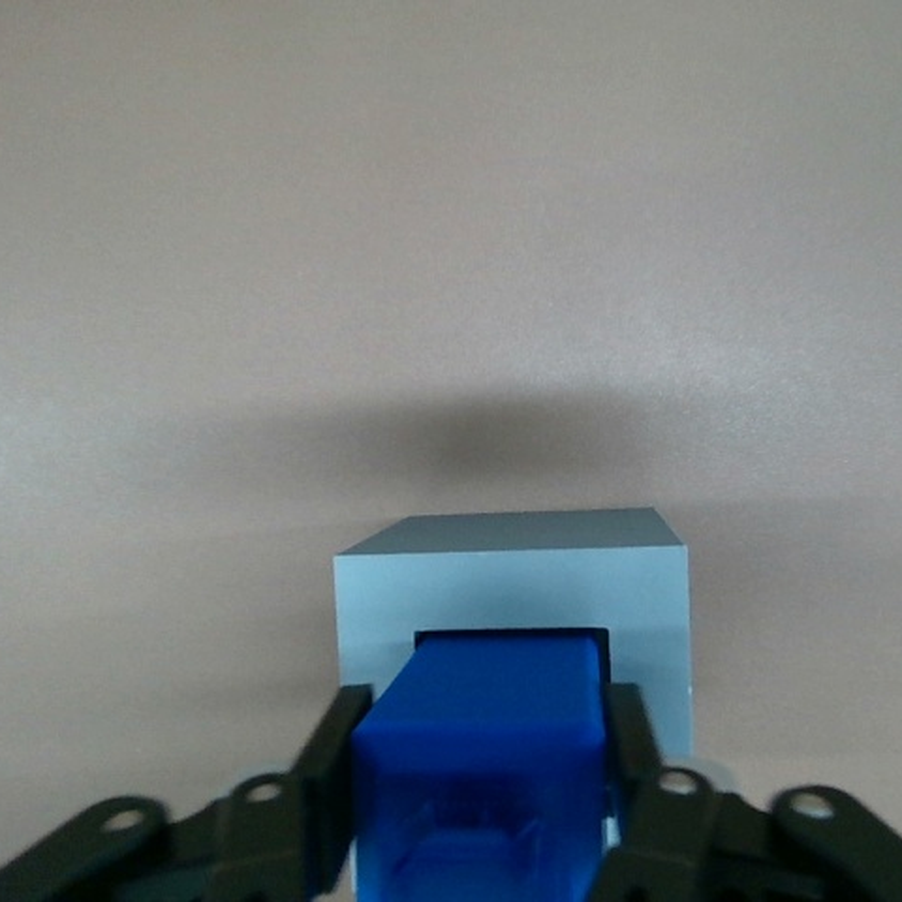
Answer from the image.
Looking at this frame, how far are the fingertips from the blue block @ (478, 762) (cm)?
3
